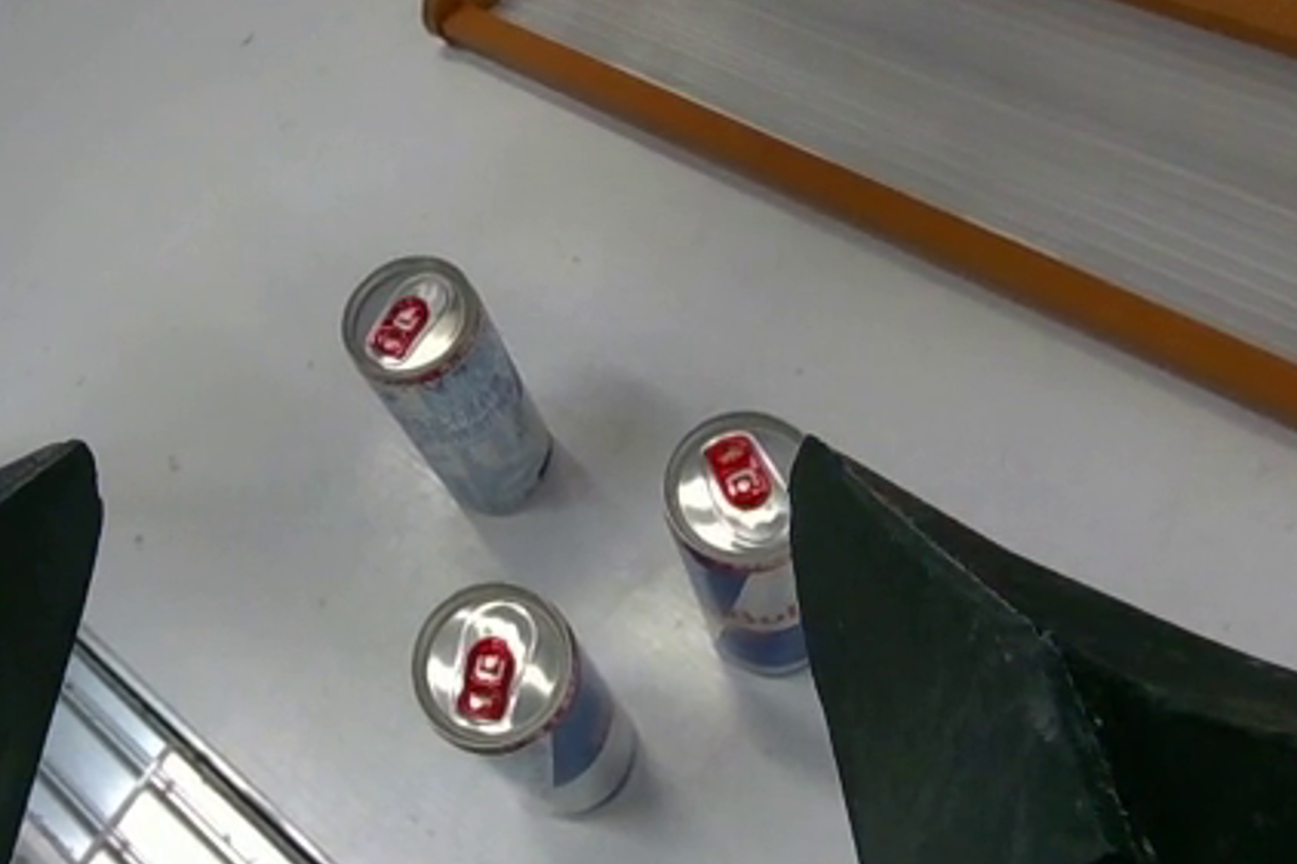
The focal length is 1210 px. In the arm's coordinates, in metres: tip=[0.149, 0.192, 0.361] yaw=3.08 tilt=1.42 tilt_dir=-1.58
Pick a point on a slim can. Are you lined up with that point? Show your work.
Slim can: at (733, 468)
Going straight down, the gripper lands at: (741, 855)
Error right in the picture ≈ 0.020 m
Error up in the picture ≈ 0.095 m
Picture right, in the arm's axes = (cos(yaw), sin(yaw)) = (cos(3.08), sin(3.08)) = (-0.998, 0.062)
Picture up, in the arm's axes = (-sin(yaw), cos(yaw)) = (-0.062, -0.998)
Move = error right × picture right + error up × picture up = 0.020 × (-0.998, 0.062) + 0.095 × (-0.062, -0.998) = (-0.026, -0.094) m
Target = tip + move = (0.149, 0.192) + (-0.026, -0.094) = (0.123, 0.098) m
Length of the move = √((-0.026)² + (-0.094)²) = 0.098 m
Lined up (within 0.02 m)? 0.098 ≥ 0.02, so no
